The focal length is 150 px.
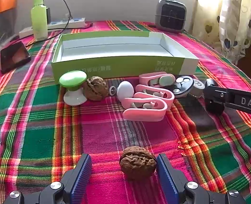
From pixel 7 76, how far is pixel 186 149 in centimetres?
31.8

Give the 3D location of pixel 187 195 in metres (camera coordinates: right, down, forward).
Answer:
(0.034, 0.049, 0.062)

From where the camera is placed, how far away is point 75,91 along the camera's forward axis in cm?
16.6

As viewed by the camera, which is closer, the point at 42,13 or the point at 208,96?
the point at 208,96

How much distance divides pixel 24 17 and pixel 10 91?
1.903 ft

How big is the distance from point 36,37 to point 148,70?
358 mm

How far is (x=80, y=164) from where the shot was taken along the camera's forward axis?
93 mm

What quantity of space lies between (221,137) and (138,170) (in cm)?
12.4

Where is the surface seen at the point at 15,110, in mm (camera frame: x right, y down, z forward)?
(-145, 7, 154)

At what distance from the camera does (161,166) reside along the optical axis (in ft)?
0.306

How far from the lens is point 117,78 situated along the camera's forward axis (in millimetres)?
218

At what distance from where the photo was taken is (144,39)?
0.332 metres

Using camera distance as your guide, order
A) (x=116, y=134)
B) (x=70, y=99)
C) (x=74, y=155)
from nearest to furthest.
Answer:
(x=74, y=155) → (x=116, y=134) → (x=70, y=99)

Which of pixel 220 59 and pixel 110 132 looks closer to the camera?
pixel 110 132

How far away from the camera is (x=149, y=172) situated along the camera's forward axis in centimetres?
9.8

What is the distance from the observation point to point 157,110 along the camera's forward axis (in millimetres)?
150

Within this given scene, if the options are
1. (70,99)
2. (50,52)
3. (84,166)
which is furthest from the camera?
(50,52)

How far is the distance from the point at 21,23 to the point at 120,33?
57.3 centimetres

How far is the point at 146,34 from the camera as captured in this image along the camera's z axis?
1.067 feet

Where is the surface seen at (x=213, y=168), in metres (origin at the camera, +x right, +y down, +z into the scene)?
(0.091, 0.065, 0.119)

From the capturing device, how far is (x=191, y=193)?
0.198 feet

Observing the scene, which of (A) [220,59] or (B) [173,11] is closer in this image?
(A) [220,59]

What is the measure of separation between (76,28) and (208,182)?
532 mm
